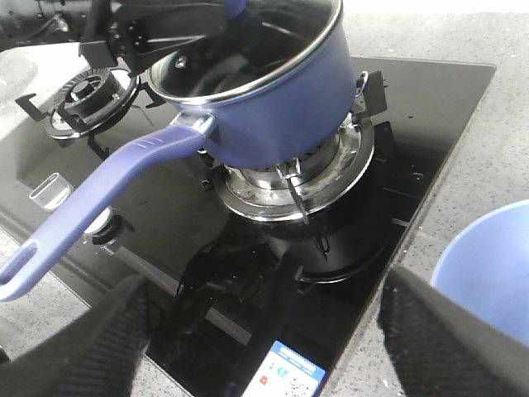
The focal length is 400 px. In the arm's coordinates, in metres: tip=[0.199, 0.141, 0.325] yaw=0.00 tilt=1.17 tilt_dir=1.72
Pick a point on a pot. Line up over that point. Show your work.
Pot: pixel (281, 99)
Where the gripper would land: below the picture
Error right in the picture ≈ -0.006 m
Error up in the picture ≈ 0.190 m
Picture right, in the arm's axes = (cos(yaw), sin(yaw)) = (cos(0.00), sin(0.00)) = (1.000, 0.000)
Picture up, in the arm's axes = (-sin(yaw), cos(yaw)) = (0.000, 1.000)
Move = error right × picture right + error up × picture up = -0.006 × (1.000, 0.000) + 0.190 × (0.000, 1.000) = (-0.006, 0.190) m
Target = tip + move = (0.199, 0.141) + (-0.006, 0.190) = (0.193, 0.331) m
Length of the move = √((-0.006)² + 0.190²) = 0.190 m
Lined up before moving (within 0.02 m)? 0.190 ≥ 0.02, so no
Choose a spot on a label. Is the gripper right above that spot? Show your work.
Label: pixel (289, 376)
Where the gripper would land: below the picture
Error right in the picture ≈ -0.055 m
Error up in the picture ≈ 0.052 m
Picture right, in the arm's axes = (cos(yaw), sin(yaw)) = (cos(0.00), sin(0.00)) = (1.000, 0.000)
Picture up, in the arm's axes = (-sin(yaw), cos(yaw)) = (0.000, 1.000)
Move = error right × picture right + error up × picture up = -0.055 × (1.000, 0.000) + 0.052 × (0.000, 1.000) = (-0.055, 0.052) m
Target = tip + move = (0.199, 0.141) + (-0.055, 0.052) = (0.144, 0.193) m
Length of the move = √((-0.055)² + 0.052²) = 0.076 m
Lined up (within 0.02 m)? 0.076 ≥ 0.02, so no
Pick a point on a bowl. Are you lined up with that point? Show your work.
Bowl: pixel (488, 282)
Where the gripper would land: below the picture
Error right in the picture ≈ 0.091 m
Error up in the picture ≈ 0.080 m
Picture right, in the arm's axes = (cos(yaw), sin(yaw)) = (cos(0.00), sin(0.00)) = (1.000, 0.000)
Picture up, in the arm's axes = (-sin(yaw), cos(yaw)) = (0.000, 1.000)
Move = error right × picture right + error up × picture up = 0.091 × (1.000, 0.000) + 0.080 × (0.000, 1.000) = (0.091, 0.080) m
Target = tip + move = (0.199, 0.141) + (0.091, 0.080) = (0.290, 0.221) m
Length of the move = √(0.091² + 0.080²) = 0.121 m
Lined up (within 0.02 m)? 0.121 ≥ 0.02, so no
